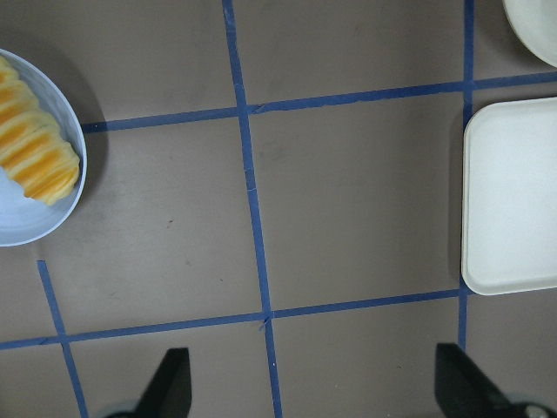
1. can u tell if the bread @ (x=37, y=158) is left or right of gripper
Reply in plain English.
Relative to my fingers, the bread @ (x=37, y=158) is on my left.
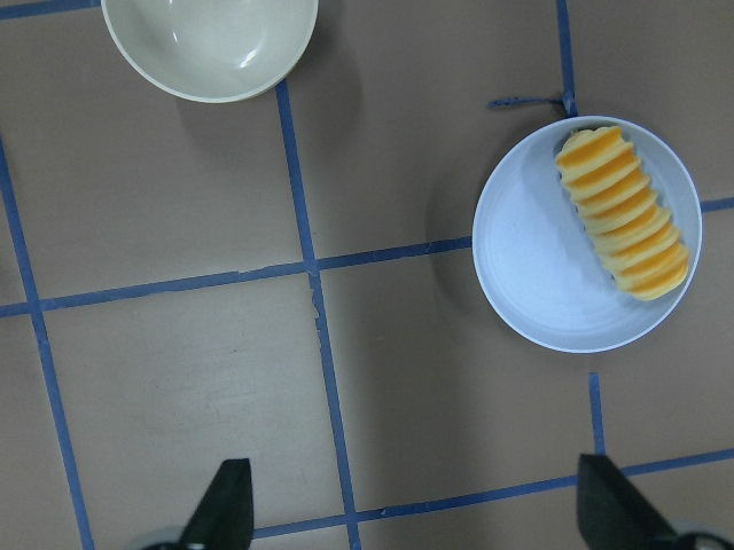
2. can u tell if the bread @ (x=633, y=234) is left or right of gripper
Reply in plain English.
Relative to my fingers, the bread @ (x=633, y=234) is on my right.
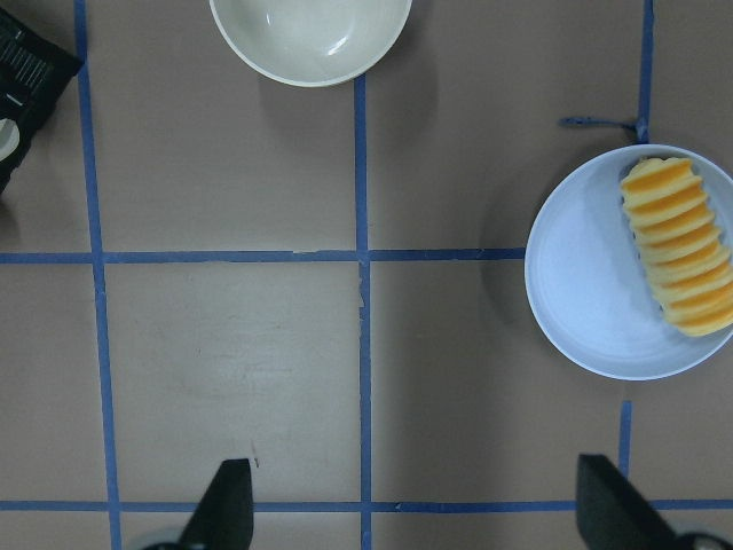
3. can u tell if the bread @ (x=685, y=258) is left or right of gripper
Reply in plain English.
Relative to my fingers, the bread @ (x=685, y=258) is on my right.
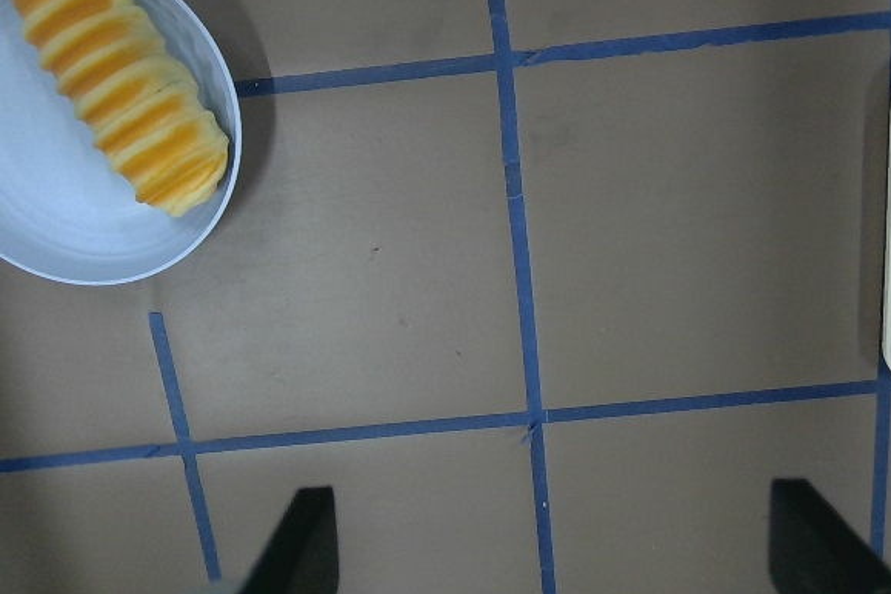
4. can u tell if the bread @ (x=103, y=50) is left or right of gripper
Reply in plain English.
Relative to my fingers, the bread @ (x=103, y=50) is on my left.
